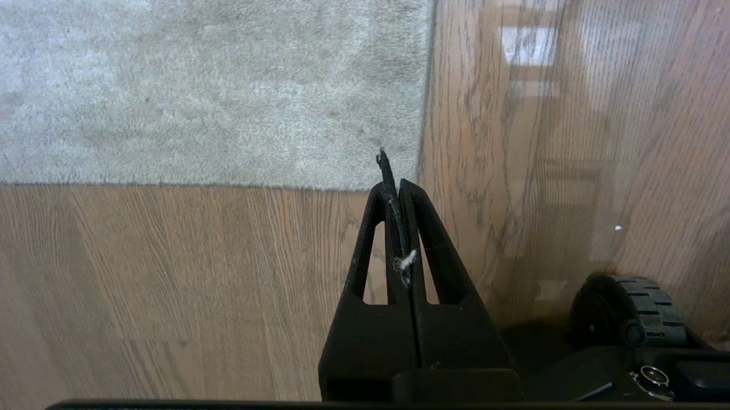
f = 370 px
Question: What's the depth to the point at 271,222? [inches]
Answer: 20.5 in

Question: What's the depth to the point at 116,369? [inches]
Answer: 25.4 in

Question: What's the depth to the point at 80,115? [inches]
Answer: 18.1 in

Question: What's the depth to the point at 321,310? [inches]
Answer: 22.9 in

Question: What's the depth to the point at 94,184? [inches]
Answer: 19.9 in

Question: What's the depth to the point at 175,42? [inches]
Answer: 16.5 in

